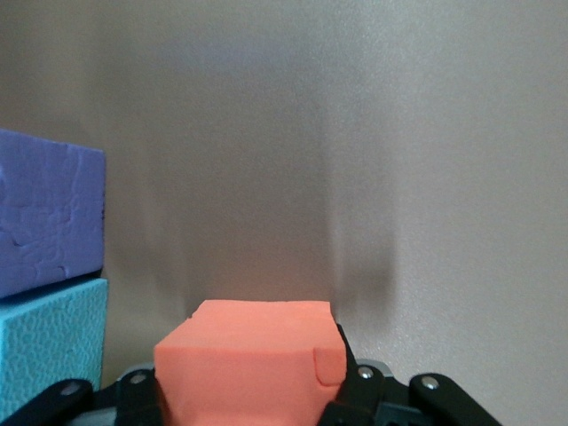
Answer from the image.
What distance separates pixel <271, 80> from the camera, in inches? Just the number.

6.3

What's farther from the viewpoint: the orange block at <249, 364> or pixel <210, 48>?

pixel <210, 48>

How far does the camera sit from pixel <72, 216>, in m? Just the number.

0.147

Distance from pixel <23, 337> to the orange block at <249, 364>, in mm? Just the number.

85

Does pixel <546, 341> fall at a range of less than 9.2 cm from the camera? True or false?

False

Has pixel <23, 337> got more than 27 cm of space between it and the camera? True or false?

False

